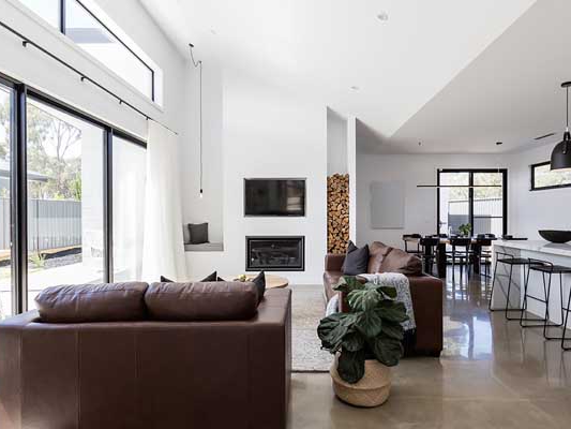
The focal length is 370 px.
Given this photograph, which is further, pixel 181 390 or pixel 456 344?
pixel 456 344

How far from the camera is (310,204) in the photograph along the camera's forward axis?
631 cm

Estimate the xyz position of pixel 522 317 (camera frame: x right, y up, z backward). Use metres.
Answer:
(2.80, -1.22, -4.17)

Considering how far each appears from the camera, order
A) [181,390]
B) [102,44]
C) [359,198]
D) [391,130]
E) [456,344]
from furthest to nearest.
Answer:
[359,198] > [391,130] > [102,44] > [456,344] > [181,390]

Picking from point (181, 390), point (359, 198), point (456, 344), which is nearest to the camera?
point (181, 390)

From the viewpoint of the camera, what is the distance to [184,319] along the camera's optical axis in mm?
1979

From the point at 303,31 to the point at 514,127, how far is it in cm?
370

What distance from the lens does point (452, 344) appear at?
11.1 ft

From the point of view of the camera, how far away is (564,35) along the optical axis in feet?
8.27

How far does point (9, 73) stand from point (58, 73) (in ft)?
1.97

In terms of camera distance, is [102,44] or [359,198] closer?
[102,44]

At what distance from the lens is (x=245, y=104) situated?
637 cm

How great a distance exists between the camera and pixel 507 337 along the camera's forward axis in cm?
355

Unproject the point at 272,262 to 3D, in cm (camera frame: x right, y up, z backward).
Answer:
(-21, -83, -639)

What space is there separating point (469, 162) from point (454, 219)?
142 centimetres

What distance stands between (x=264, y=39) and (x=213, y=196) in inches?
129

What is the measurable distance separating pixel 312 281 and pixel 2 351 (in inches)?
188

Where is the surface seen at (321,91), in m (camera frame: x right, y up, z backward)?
(0.58, 1.93, -5.75)

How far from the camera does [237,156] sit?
6.38m

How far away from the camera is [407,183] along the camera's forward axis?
876 centimetres

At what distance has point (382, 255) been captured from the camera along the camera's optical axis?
4.16 meters

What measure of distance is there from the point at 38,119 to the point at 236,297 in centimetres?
279

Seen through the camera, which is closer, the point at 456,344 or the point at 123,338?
the point at 123,338
